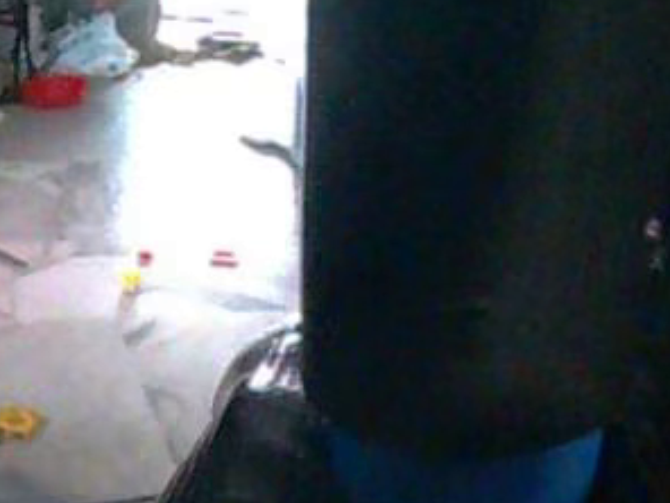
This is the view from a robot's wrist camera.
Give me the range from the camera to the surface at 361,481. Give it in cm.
~6.9 cm

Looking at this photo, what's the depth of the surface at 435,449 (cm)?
~6.6 cm

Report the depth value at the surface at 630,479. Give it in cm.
~6.4 cm

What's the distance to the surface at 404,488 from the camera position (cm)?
~6.8 cm

